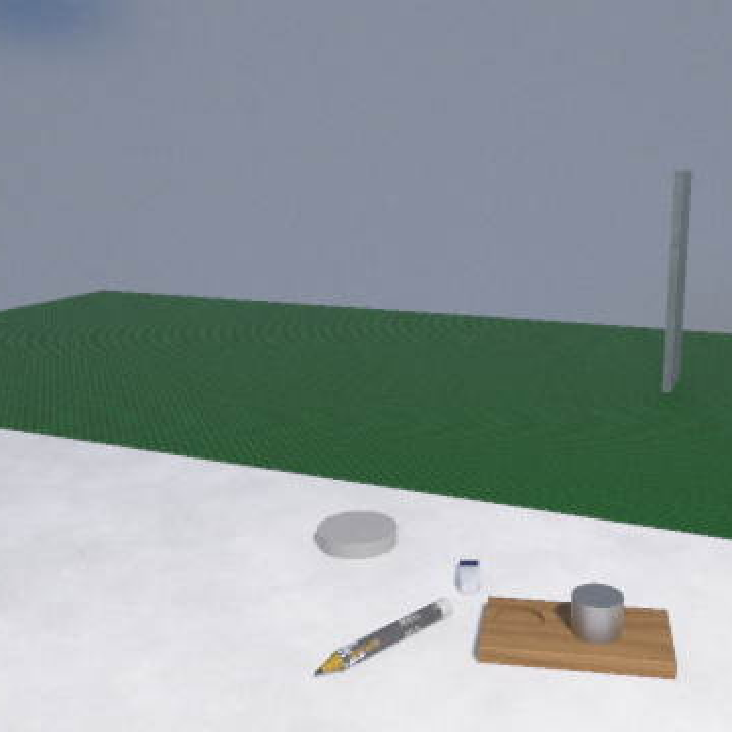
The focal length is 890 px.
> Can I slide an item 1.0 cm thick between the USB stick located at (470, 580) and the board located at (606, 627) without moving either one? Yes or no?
Yes.
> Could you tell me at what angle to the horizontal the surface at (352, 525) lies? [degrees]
0°.
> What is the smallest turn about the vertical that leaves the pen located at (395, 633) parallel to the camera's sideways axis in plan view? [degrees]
41°.
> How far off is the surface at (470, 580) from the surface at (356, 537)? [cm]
9.0 cm.
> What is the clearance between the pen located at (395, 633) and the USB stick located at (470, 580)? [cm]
2.4 cm.
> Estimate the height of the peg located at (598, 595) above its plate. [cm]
2.1 cm.
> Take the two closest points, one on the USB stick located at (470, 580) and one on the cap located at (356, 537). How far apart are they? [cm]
5.2 cm.
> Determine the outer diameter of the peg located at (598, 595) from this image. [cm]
2.7 cm.
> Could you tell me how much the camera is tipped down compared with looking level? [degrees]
14°.
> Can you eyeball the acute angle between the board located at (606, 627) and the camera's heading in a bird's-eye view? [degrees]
76°.
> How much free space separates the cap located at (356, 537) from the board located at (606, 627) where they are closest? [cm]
9.8 cm.
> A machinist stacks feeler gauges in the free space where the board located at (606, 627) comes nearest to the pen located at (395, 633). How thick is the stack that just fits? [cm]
1.9 cm.
